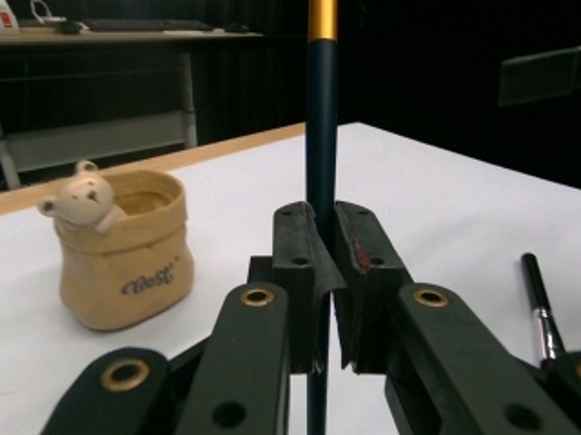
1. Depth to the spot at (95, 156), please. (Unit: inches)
65.3 in.
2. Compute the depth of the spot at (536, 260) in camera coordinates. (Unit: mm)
319 mm.
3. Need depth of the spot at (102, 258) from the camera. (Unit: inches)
8.5 in.
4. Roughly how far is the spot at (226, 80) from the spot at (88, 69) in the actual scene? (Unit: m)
0.815 m.
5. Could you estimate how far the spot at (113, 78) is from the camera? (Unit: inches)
62.6 in.
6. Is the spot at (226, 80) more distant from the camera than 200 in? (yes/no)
No.
